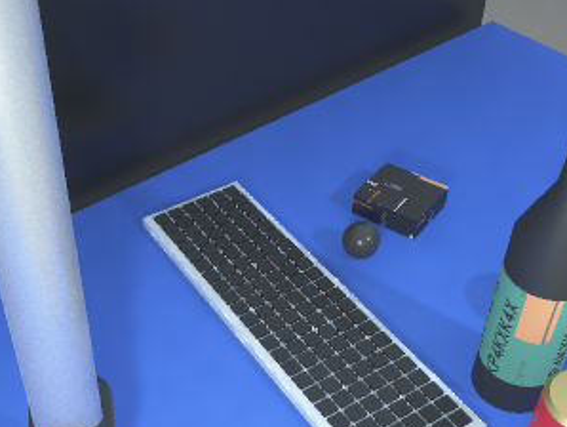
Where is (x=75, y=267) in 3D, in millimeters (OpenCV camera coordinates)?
(-131, 34, 507)

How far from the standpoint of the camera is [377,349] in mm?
803

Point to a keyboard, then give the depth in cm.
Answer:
[314, 340], 80.7 cm

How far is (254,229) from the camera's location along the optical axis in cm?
93.5

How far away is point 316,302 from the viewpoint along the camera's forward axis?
0.848 m

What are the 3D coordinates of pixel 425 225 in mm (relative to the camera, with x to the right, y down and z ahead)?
(165, 16, 965)

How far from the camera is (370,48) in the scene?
4.069 feet

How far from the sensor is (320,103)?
1.171m

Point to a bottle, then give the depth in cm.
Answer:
[548, 271], 65.2 cm

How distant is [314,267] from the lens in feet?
2.913

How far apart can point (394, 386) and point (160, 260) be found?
309mm

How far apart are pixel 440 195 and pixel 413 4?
405 mm

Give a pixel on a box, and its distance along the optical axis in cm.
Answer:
(400, 201), 95.8 cm

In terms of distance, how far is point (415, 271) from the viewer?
0.911 m

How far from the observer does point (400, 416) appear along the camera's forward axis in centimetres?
73.7
